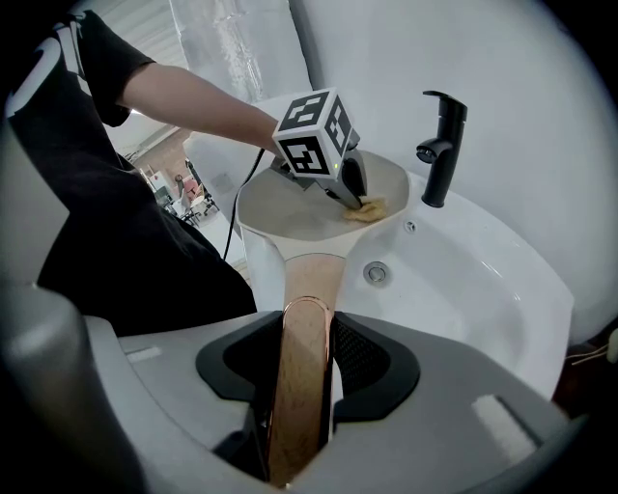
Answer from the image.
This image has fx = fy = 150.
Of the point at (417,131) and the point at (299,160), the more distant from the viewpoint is the point at (417,131).
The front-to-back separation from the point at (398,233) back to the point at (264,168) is 0.14 meters.
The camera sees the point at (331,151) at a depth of 0.13 meters.
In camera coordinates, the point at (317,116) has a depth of 0.11 meters.
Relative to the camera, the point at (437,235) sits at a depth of 0.20 meters.
